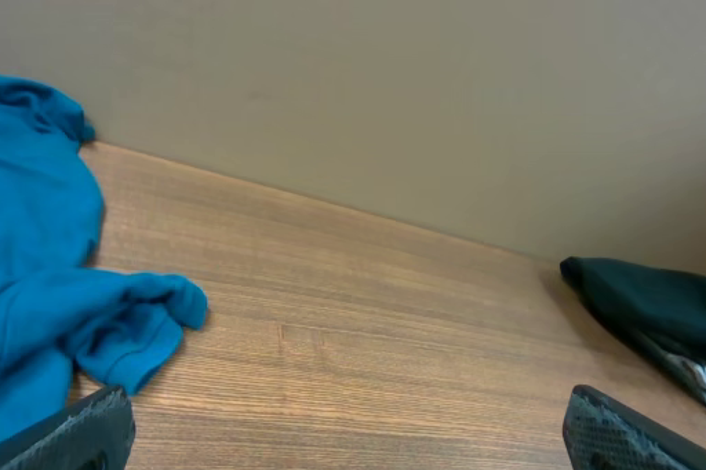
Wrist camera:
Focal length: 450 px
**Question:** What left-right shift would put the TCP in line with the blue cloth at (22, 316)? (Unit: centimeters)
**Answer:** 18.3 cm left

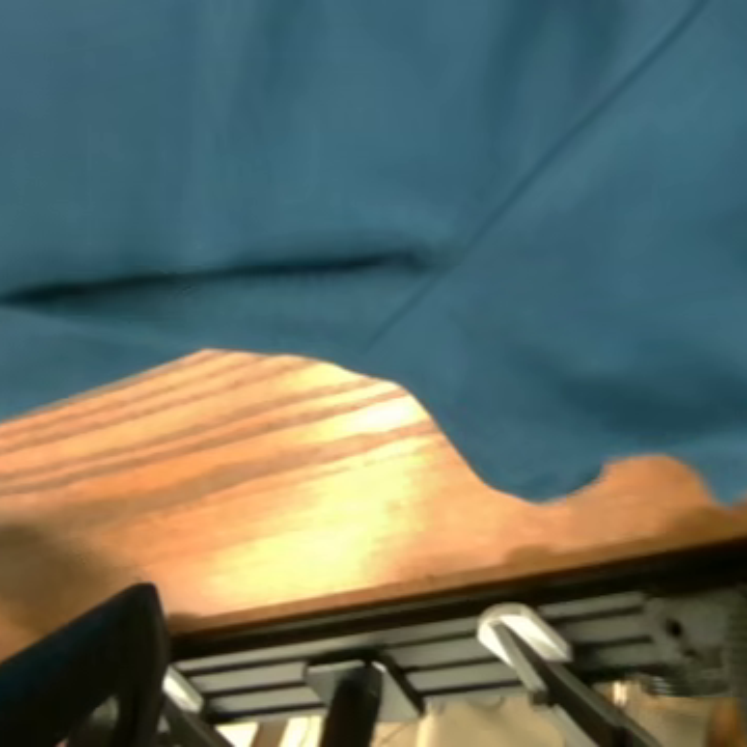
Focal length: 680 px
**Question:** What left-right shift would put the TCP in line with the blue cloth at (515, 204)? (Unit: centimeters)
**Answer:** 1.6 cm right

